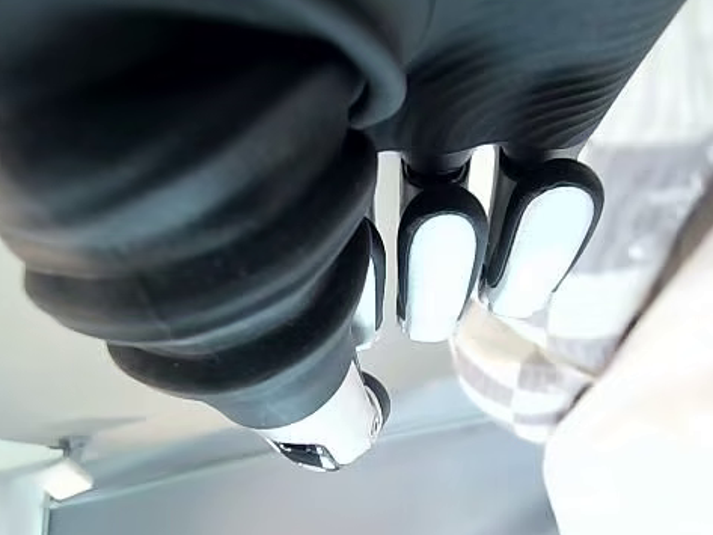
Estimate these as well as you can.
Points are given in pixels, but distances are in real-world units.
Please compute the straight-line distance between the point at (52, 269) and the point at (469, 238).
0.07 metres
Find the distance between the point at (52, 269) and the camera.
0.07 metres
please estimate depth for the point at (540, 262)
0.10 metres
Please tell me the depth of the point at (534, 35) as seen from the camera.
0.08 metres
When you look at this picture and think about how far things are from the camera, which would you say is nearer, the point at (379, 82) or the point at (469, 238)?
The point at (379, 82)
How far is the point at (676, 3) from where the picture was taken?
0.08 metres
